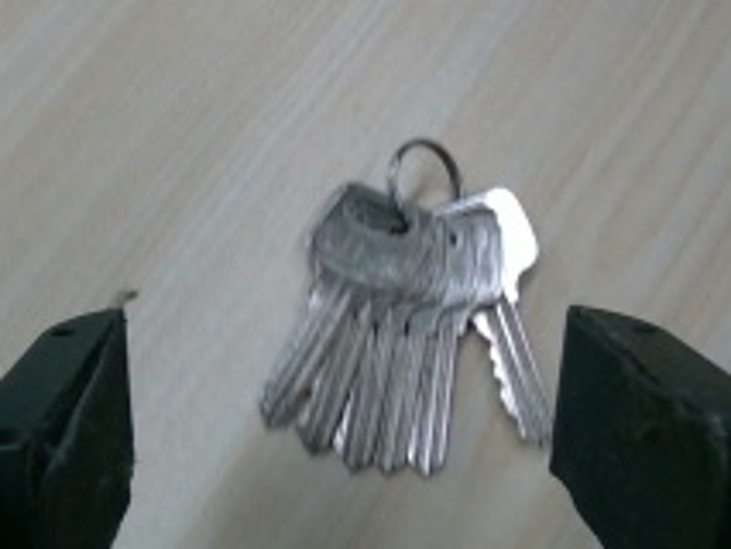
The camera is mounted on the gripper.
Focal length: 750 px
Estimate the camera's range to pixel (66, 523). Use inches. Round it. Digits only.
3

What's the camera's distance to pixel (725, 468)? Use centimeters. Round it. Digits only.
7

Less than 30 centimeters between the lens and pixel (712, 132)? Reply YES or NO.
YES

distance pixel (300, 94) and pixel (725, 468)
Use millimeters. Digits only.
126

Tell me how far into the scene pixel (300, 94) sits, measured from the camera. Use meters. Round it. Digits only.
0.17

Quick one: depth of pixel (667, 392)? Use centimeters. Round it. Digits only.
8

